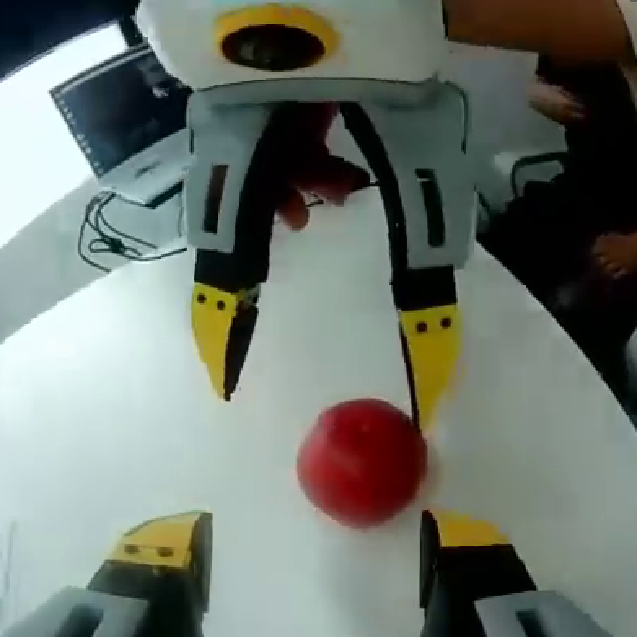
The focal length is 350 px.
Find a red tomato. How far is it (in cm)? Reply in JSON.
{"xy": [362, 455], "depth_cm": 16.1}
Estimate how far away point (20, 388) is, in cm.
40.3
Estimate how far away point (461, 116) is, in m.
0.082
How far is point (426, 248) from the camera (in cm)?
11.0
